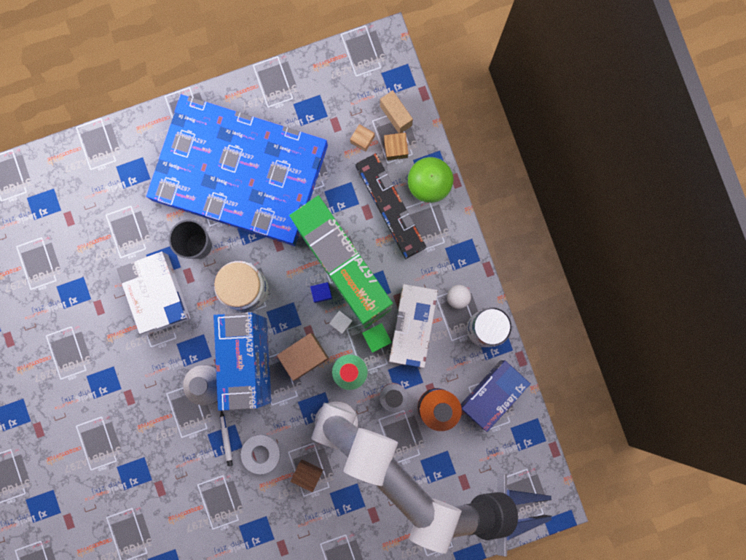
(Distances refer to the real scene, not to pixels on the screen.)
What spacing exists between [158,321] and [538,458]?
717 millimetres

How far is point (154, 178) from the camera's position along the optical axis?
1881mm

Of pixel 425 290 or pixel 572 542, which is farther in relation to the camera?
pixel 572 542

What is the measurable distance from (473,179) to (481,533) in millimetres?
1257

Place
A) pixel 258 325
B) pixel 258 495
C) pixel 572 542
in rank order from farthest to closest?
pixel 572 542 → pixel 258 495 → pixel 258 325

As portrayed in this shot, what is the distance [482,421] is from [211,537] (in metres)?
0.526

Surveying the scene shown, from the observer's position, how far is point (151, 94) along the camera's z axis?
2.681 m

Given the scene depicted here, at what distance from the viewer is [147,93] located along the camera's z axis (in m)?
2.681

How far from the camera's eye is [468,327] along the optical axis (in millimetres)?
1883

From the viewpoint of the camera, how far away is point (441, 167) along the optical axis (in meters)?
1.864

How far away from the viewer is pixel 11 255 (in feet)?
6.312

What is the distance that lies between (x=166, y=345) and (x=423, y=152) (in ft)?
1.912

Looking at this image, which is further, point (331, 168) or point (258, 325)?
point (331, 168)

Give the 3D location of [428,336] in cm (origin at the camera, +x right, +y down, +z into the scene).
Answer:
(9.5, 9.8, 183.7)

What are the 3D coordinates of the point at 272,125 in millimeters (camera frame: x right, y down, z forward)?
(-180, -276, 1887)

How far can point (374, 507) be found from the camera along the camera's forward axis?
188.7cm

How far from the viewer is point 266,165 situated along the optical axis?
1.881 meters
